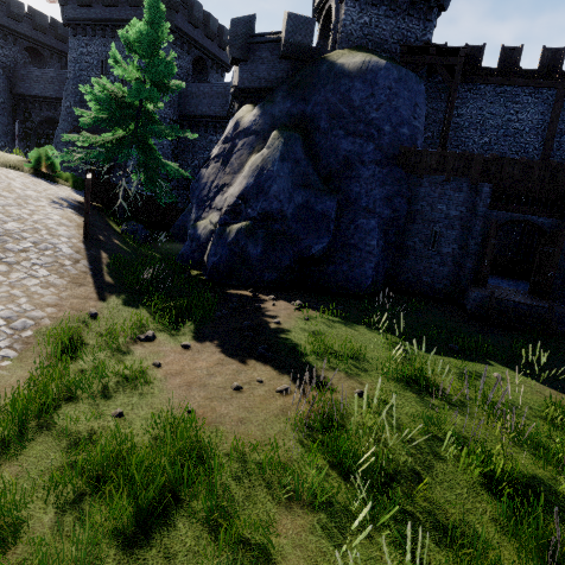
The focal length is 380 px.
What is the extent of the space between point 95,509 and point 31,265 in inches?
320

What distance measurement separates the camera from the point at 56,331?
26.8 ft

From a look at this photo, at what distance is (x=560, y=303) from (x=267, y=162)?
1240 centimetres

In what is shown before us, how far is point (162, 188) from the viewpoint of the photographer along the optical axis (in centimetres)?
1745

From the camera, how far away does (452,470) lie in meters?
5.62

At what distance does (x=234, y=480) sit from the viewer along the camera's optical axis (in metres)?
5.15

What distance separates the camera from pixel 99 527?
4.32 m

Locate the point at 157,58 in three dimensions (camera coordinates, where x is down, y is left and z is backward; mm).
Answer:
(-9448, 5227, -15454)

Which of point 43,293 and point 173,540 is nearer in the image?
point 173,540

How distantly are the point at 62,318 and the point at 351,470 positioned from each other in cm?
659

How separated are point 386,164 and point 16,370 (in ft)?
43.8

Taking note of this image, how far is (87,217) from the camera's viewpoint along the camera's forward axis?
40.4ft

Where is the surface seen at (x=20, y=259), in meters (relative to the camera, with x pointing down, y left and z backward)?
(-0.67, 6.90, -10.40)

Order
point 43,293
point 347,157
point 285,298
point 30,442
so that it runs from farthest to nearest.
point 347,157, point 285,298, point 43,293, point 30,442

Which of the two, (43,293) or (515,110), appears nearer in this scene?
(43,293)

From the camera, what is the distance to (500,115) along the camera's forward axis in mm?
19097

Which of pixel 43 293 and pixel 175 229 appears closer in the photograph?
pixel 43 293

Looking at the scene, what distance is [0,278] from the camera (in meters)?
9.48

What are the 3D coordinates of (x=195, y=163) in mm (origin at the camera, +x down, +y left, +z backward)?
(-10398, 7426, -32300)

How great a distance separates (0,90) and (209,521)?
4672cm

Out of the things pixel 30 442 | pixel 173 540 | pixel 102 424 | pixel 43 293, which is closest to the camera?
pixel 173 540

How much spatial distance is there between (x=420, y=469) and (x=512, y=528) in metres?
1.26

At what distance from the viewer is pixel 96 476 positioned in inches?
195
